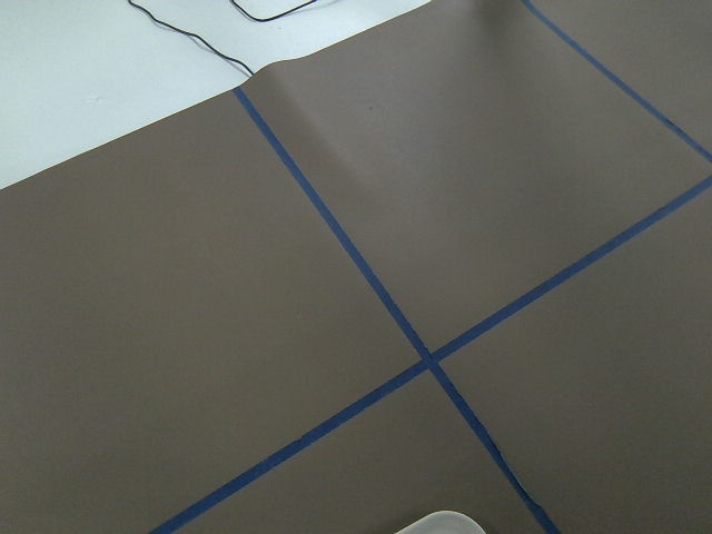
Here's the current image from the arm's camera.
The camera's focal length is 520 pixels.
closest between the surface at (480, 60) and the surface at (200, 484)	surface at (200, 484)
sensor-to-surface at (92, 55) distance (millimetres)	795
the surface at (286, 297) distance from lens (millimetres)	497
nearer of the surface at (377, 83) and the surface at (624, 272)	surface at (624, 272)
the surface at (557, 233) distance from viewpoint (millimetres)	530
